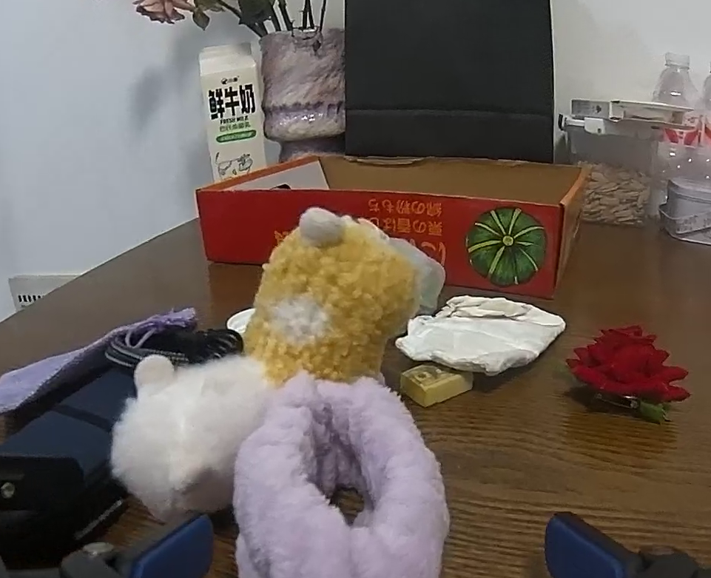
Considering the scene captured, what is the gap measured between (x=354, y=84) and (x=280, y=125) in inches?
4.19

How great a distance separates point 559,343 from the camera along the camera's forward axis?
0.31 meters

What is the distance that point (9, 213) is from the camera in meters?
1.12

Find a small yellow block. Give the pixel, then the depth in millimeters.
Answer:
(436,384), 257 millimeters

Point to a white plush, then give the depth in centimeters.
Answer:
(188, 432), 16.5 centimeters

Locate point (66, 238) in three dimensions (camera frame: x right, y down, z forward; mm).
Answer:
(-621, -131, 1074)

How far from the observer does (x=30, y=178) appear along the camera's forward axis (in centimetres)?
105.3

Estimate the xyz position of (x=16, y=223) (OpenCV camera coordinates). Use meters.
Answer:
(-0.793, -0.189, 1.118)

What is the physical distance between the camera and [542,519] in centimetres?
18.2

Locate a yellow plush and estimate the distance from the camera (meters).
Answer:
(336, 306), 0.189 meters

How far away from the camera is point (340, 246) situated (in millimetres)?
189

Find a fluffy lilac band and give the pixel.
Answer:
(344, 520)

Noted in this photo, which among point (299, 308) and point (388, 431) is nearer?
point (388, 431)

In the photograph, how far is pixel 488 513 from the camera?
0.19 m

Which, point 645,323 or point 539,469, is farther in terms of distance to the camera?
point 645,323

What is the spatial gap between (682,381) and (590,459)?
100 mm

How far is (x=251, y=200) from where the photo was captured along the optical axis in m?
0.46

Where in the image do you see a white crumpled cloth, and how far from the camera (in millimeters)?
(484,331), 293 millimeters

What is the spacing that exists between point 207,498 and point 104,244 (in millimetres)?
999

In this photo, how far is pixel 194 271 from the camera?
0.49 meters

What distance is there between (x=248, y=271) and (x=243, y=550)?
0.35 metres

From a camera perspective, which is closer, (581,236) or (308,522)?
(308,522)
